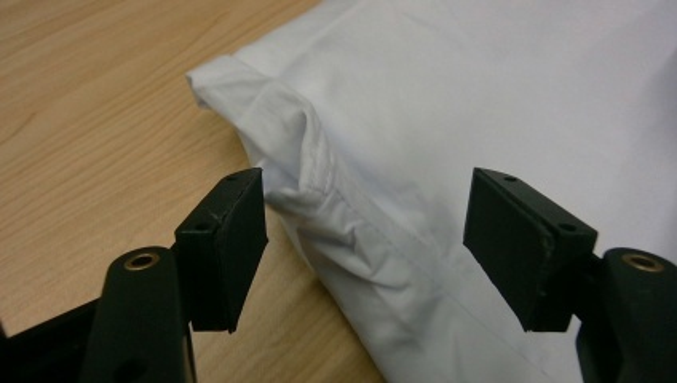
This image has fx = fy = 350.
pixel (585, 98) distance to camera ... 15.8 cm
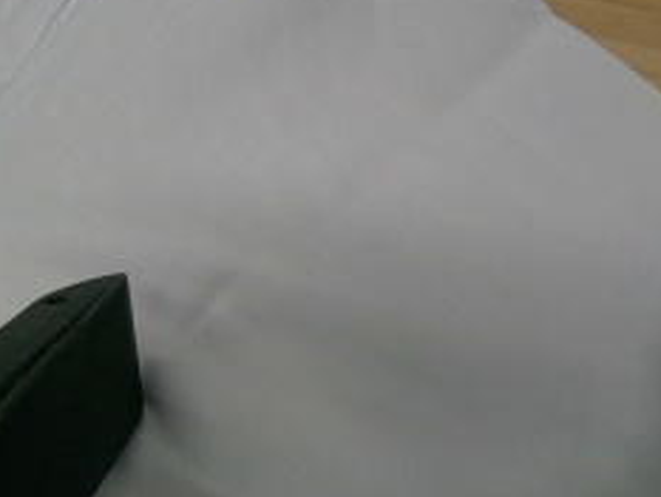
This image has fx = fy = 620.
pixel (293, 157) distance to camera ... 12.1 cm
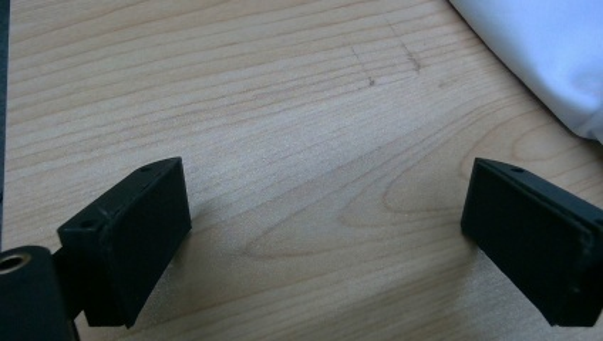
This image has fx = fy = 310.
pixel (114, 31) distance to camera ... 13.1 cm
